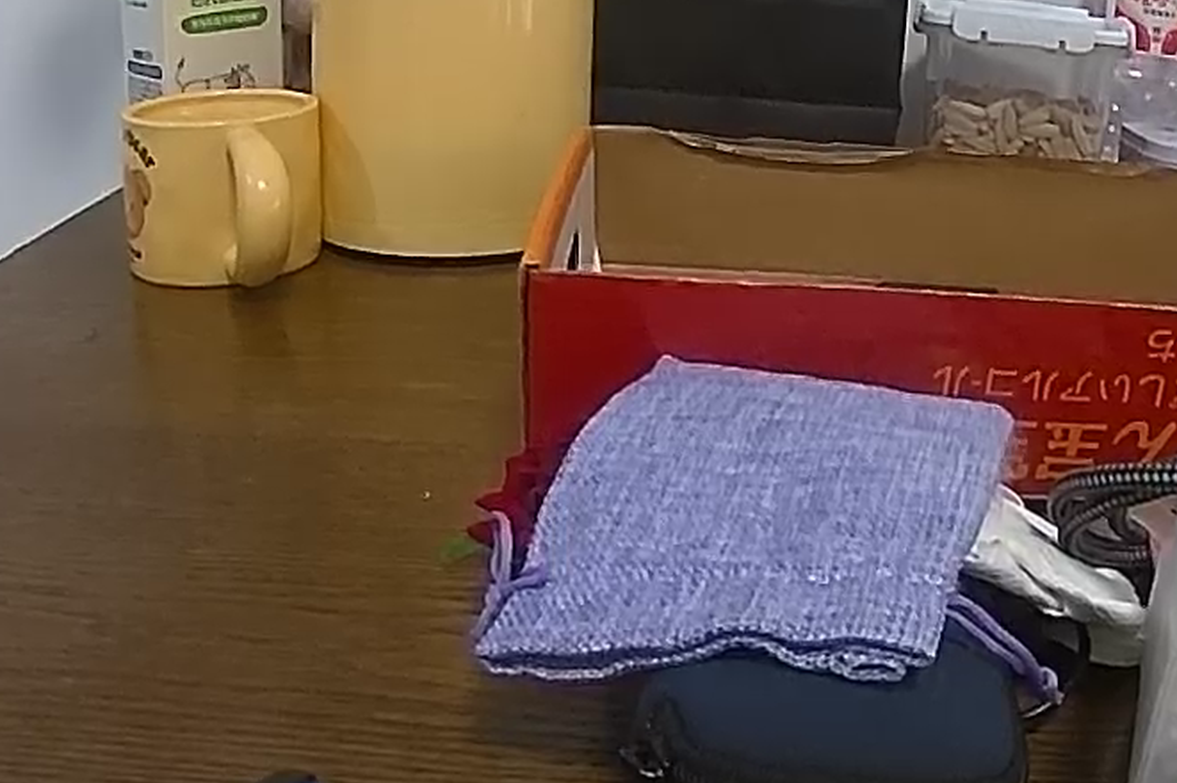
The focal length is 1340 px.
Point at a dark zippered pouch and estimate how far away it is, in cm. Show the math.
Position in the image: (876, 771)
Edge pixels: (646, 779), (1024, 737)
Size in pixels = sqrt((1024 - 646)^2 + (779 - 737)^2) = 380 px
True size ≈ 6.9 cm
Depth = focal length * true size / size in pixels = 1340 * 6.9 / 380 = 24.3 cm
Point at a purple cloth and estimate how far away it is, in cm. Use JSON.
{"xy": [787, 513], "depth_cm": 27.9}
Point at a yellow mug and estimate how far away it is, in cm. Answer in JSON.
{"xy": [214, 168], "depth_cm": 53.9}
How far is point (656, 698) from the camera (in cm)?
23.7
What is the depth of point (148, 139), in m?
0.539
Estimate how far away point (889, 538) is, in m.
0.265
